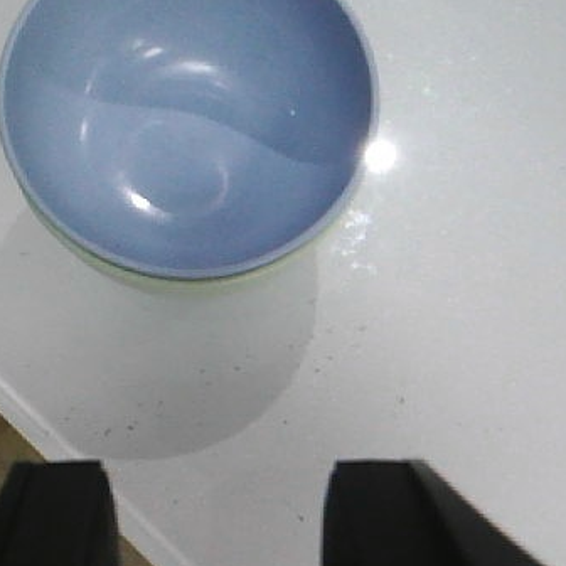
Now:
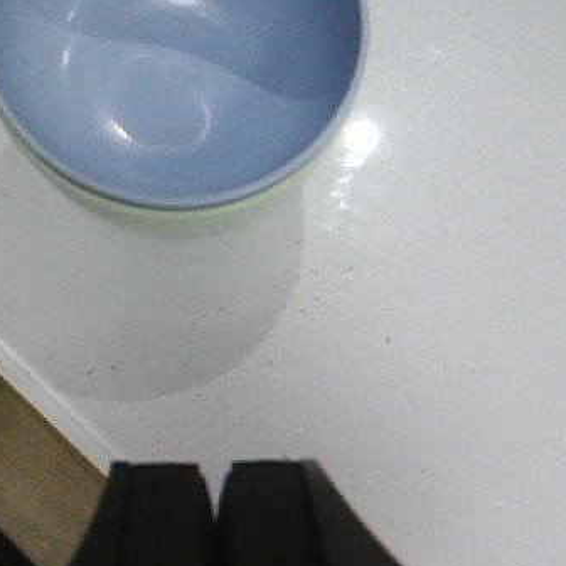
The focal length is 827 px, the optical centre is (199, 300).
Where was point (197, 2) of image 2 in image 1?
[212, 69]
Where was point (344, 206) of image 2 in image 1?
[356, 264]
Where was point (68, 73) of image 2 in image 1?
[86, 141]
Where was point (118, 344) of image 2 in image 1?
[136, 404]
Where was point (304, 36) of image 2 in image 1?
[315, 103]
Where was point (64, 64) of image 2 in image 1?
[83, 132]
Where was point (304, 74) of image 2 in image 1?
[316, 140]
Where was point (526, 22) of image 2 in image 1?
[536, 79]
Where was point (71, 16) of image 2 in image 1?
[90, 85]
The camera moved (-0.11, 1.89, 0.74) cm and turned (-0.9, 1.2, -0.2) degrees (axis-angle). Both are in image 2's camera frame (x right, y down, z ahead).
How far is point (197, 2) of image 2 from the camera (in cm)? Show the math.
In image 1: (212, 69)
Lens distortion: small
Corrected for the turn = (212, 69) rotated by (0.9, -1.2, 0.2) degrees = (196, 55)
Shift in y = 55 − 2 = 53 px
Pixels from centre = 55 − 300 = -245 px
Depth = (focal length × move down − pixels from centre × move ahead) / shift = (827 × 1.89 − (-245) × 0.74) / 53 = (1563.03 − (-181.3)) / 53 = 1744.33 / 53 = 32.9 cm
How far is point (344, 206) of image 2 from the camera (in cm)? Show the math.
In image 1: (356, 264)
Lens distortion: small
Corrected for the turn = (356, 264) rotated by (0.9, -1.2, 0.2) degrees = (338, 252)
Shift in y = 252 − 206 = 46 px
Pixels from centre = 252 − 300 = -48 px
Depth = (focal length × move down − pixels from centre × move ahead) / shift = (827 × 1.89 − (-48) × 0.74) / 46 = (1563.03 − (-35.52)) / 46 = 1598.55 / 46 = 34.8 cm
